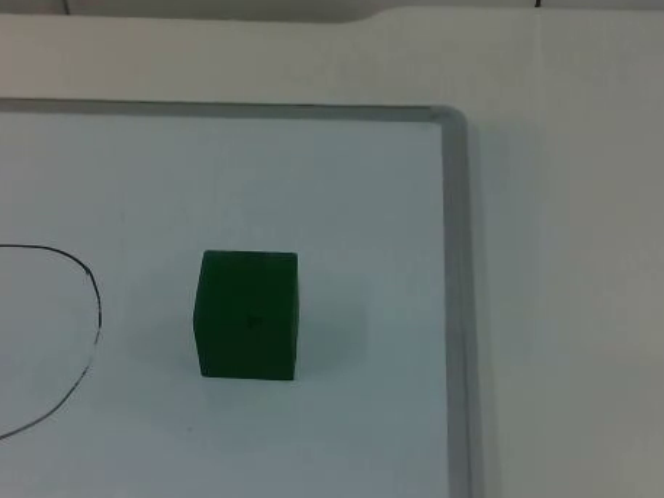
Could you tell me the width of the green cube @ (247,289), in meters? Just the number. 0.050
